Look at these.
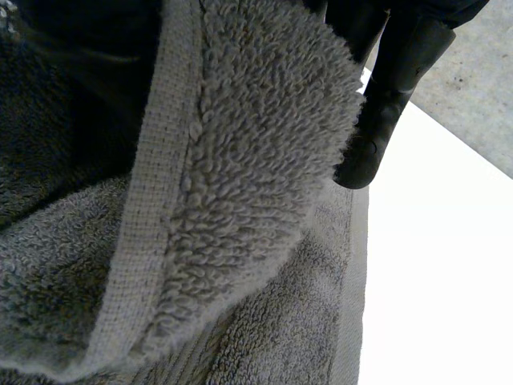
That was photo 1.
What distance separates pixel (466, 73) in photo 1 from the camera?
55.5 cm

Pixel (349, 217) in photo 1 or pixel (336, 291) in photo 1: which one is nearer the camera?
pixel (336, 291) in photo 1

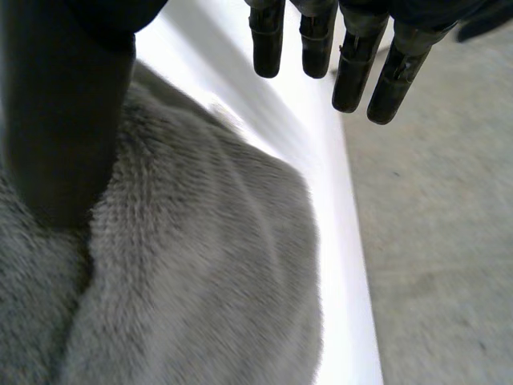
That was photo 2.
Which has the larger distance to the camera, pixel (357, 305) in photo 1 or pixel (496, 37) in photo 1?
pixel (496, 37) in photo 1

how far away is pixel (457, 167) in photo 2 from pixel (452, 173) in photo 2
1.6 cm

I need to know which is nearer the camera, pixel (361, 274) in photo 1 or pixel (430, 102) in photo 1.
pixel (361, 274) in photo 1

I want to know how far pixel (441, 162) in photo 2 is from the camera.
65.3 cm

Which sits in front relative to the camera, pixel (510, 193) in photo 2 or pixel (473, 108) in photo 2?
pixel (510, 193) in photo 2

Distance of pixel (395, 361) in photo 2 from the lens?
57.1 cm

